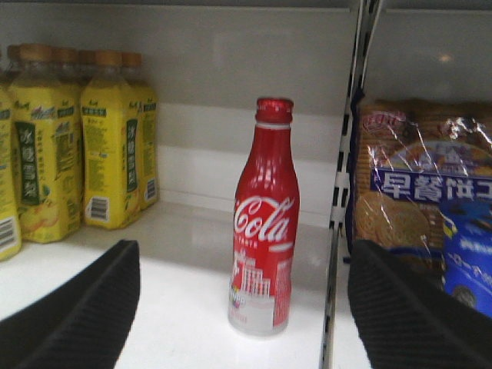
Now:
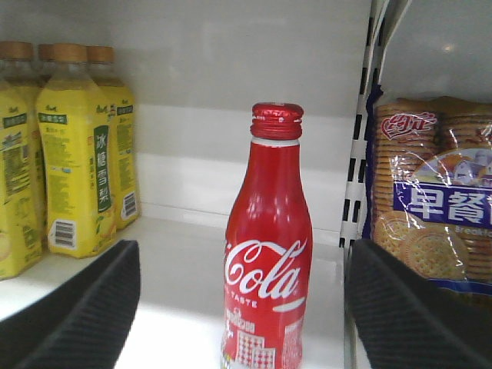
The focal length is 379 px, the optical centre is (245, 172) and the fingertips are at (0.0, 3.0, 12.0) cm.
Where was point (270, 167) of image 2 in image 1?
[268, 144]
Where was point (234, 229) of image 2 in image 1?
[242, 190]
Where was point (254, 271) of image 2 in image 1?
[256, 220]
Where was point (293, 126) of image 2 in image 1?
[285, 115]
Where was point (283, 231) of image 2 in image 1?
[277, 190]
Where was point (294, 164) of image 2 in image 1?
[286, 143]
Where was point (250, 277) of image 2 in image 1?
[253, 224]
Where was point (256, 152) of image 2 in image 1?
[258, 134]
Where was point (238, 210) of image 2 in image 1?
[245, 176]
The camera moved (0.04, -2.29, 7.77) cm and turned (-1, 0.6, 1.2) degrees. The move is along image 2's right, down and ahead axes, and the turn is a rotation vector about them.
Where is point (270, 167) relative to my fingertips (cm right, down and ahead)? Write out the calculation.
Same point in image 1: (268, 144)
Lens distortion: small
With the camera's turn undone = (268, 144) rotated by (1, -0.6, -1.2) degrees = (263, 137)
Parallax in y = 137 - 167 = -30 px
Pixels from centre = 137 - 172 = -35 px
Depth = (focal length * move down - pixels from centre * move ahead) / parallax = (379 * (-2.29) - (-35) * 7.77) / (-30) = (-867.91 - (-271.95)) / (-30) = -595.96 / (-30) = 19.9 cm
Right of the camera = (x - centre x) * depth / focal length = (270 - 245) * 19.9 / 379 = 1.3 cm
Down from the camera = (y - centre y) * depth / focal length = (167 - 172) * 19.9 / 379 = -0.3 cm
Offset = (right, down, depth) - fingertips = (1.3, -0.3, 19.9) - (0.0, 3.0, 12.0) = (1.3, -3.3, 7.9) cm
Between the fingers? no
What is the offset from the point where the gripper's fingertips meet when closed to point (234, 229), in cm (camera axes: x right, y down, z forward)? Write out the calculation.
Same point in image 1: (242, 190)
Lens distortion: small
With the camera's turn undone = (242, 190) rotated by (1, -0.6, -1.2) degrees = (238, 183)
Parallax in y = 183 - 229 = -46 px
Pixels from centre = 183 - 172 = 11 px
Depth = (focal length * move down - pixels from centre * move ahead) / parallax = (379 * (-2.29) - 11 * 7.77) / (-46) = (-867.91 - 85.47) / (-46) = -953.38 / (-46) = 20.7 cm
Right of the camera = (x - centre x) * depth / focal length = (234 - 245) * 20.7 / 379 = -0.6 cm
Down from the camera = (y - centre y) * depth / focal length = (229 - 172) * 20.7 / 379 = 3.1 cm
Offset = (right, down, depth) - fingertips = (-0.6, 3.1, 20.7) - (0.0, 3.0, 12.0) = (-0.6, 0.1, 8.7) cm
Between the fingers? no
